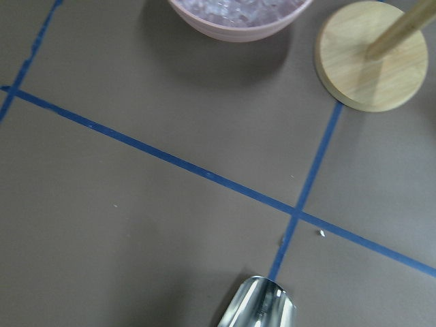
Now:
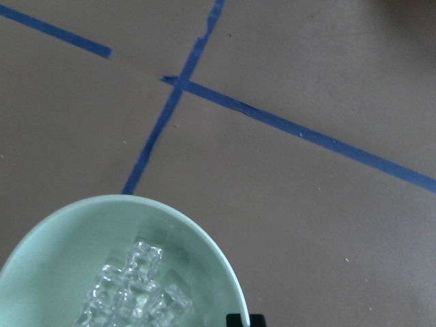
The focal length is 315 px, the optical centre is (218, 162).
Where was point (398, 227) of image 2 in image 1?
[192, 201]
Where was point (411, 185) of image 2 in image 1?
[202, 176]
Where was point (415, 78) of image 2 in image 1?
[213, 108]
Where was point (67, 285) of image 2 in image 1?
out of view
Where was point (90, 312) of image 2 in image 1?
out of view
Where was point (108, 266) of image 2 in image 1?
out of view
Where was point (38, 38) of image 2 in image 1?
out of view
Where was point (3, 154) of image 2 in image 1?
out of view
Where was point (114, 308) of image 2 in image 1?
out of view
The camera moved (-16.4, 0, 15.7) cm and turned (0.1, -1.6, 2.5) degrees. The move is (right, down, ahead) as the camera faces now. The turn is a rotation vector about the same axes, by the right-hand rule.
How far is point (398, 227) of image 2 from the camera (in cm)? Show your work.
In image 1: (192, 201)
Lens distortion: small
Corrected for the turn = (192, 201) rotated by (-0.1, 1.6, -2.5) degrees = (203, 202)
Disparity in x = 203 − 398 = -195 px
Pixels from centre = 203 − 218 = -15 px
Depth = (focal length × move right − pixels from centre × move ahead) ÷ disparity = (315 × (-16.4) − (-15) × 15.7) ÷ (-195) = (-5166 − (-235.5)) ÷ (-195) = -4930.5 ÷ (-195) = 25.3 cm
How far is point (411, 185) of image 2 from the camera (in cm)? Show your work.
In image 1: (202, 176)
Lens distortion: small
Corrected for the turn = (202, 176) rotated by (-0.1, 1.6, -2.5) degrees = (211, 177)
Disparity in x = 211 − 411 = -200 px
Pixels from centre = 211 − 218 = -7 px
Depth = (focal length × move right − pixels from centre × move ahead) ÷ disparity = (315 × (-16.4) − (-7) × 15.7) ÷ (-200) = (-5166 − (-109.9)) ÷ (-200) = -5056.1 ÷ (-200) = 25.3 cm
